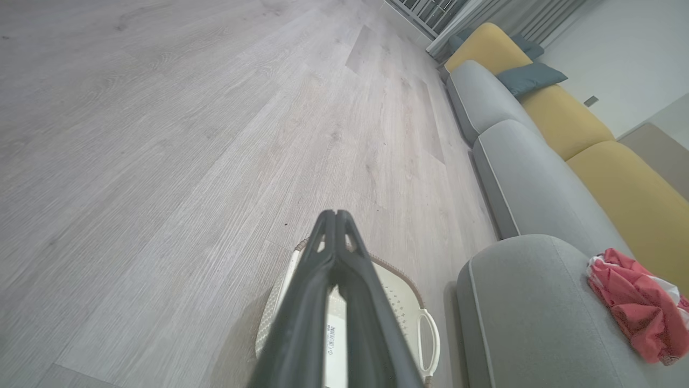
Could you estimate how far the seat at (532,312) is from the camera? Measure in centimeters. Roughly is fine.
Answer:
57 cm from the camera.
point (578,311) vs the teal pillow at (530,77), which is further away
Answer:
The farther one is the teal pillow at (530,77).
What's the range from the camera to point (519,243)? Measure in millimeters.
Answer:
It's about 699 mm away.
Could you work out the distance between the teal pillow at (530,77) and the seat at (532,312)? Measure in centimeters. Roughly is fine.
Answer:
My estimate is 270 cm.
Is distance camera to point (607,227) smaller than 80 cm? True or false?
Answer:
False.
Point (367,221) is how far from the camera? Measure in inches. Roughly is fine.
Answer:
Looks like 32 in.
